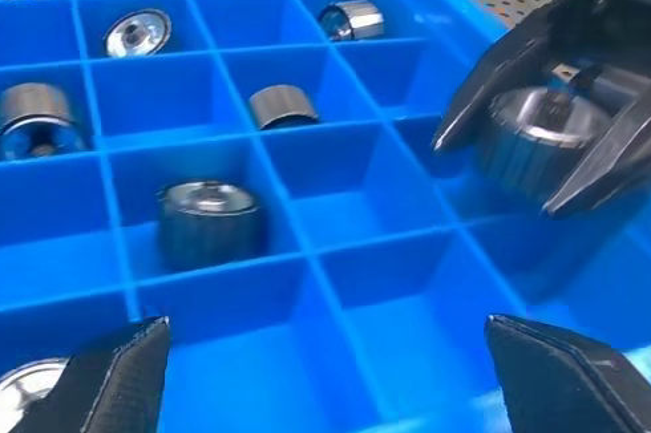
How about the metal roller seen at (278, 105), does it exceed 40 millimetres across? No.
